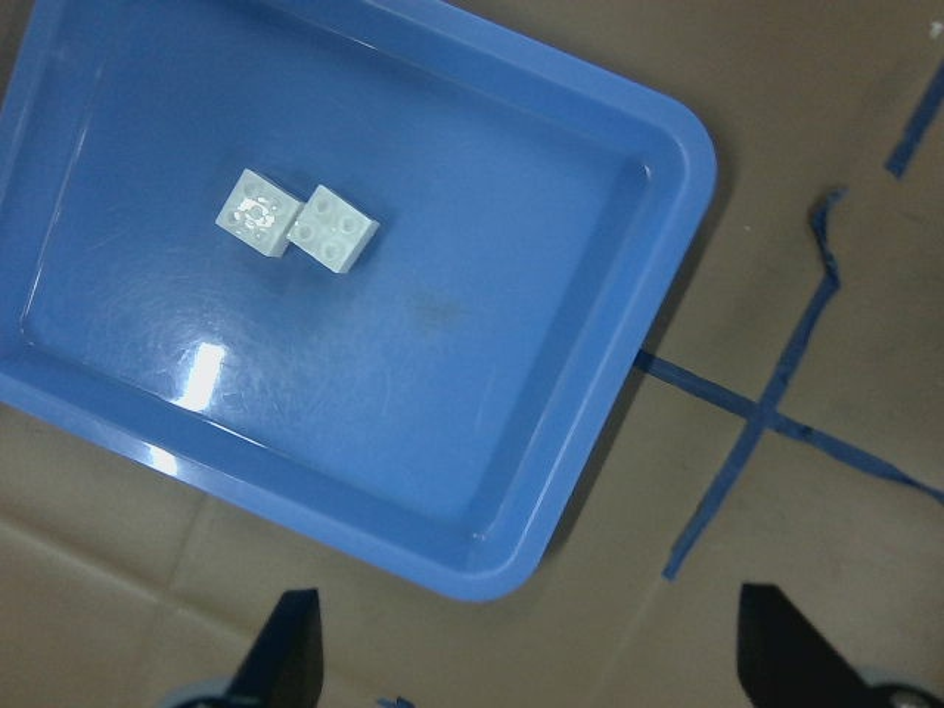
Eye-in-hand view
Question: open gripper how much for the block at (260,213)? (in mm) Answer in JSON.
Answer: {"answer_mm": 34}

Question: What's the straight distance from the block at (260,213) over to the blue tray at (404,409)? (in mm) Answer in JSON.
Answer: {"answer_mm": 125}

Question: What's the distance from my viewpoint to the blue tray at (404,409)? (in mm) Answer in JSON.
Answer: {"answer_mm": 371}

